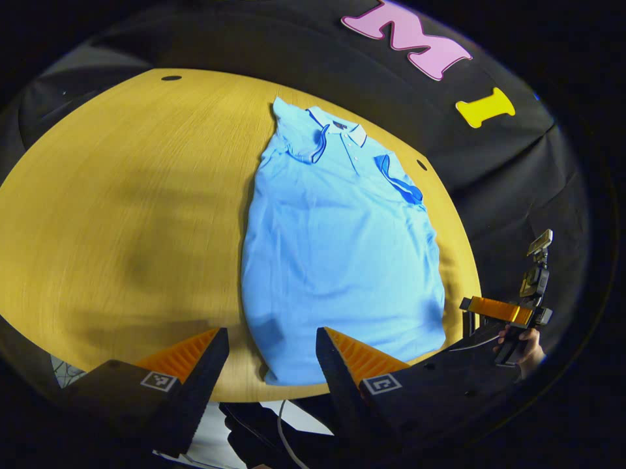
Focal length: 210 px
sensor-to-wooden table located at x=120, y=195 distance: 14.6 cm
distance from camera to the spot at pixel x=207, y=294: 15.8 cm
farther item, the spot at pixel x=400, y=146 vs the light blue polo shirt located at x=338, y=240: The spot at pixel x=400, y=146
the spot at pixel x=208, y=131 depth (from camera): 24.4 cm
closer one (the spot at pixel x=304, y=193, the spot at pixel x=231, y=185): The spot at pixel x=231, y=185
